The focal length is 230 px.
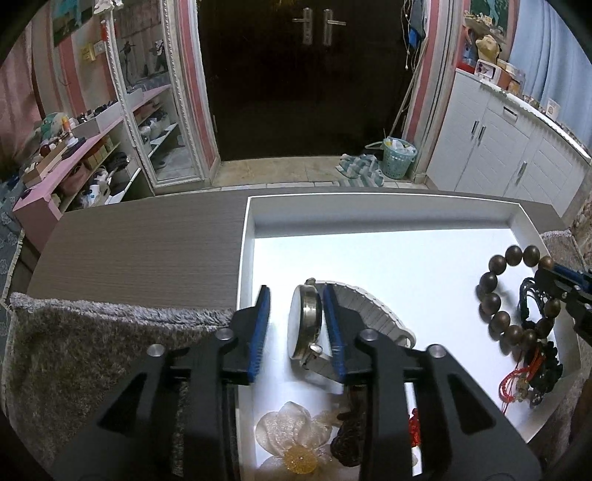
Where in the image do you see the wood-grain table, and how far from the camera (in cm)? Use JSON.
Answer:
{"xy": [148, 252], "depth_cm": 18.3}

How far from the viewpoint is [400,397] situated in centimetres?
4.6

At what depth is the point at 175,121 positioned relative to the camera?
1.677 m

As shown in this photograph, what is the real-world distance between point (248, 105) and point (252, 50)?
16.09 inches

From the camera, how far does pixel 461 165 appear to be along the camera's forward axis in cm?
107.9

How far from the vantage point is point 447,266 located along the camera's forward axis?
0.173 metres

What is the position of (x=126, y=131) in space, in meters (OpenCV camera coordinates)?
(-1.018, -0.631, 0.984)

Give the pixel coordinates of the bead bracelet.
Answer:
(494,296)

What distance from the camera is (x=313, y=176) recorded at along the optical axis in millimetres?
1545

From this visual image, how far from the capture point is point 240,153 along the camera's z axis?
165.9cm

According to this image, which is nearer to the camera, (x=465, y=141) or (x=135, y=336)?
(x=135, y=336)

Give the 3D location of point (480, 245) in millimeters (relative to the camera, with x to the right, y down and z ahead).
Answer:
(200, 10, 188)

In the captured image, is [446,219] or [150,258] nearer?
[150,258]

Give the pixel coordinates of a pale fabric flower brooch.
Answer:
(292,433)

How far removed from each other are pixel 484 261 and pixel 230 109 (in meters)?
1.636

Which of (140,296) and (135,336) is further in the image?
(140,296)

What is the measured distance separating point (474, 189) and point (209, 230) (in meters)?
1.389

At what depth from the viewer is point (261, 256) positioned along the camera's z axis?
177mm

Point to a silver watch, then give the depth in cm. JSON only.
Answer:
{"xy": [302, 322], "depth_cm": 10.5}

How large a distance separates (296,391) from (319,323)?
0.053 m

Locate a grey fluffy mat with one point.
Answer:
[93,352]

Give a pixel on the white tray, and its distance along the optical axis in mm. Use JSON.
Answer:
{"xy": [370, 211], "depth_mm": 189}

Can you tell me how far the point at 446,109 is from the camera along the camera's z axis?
1.078 meters
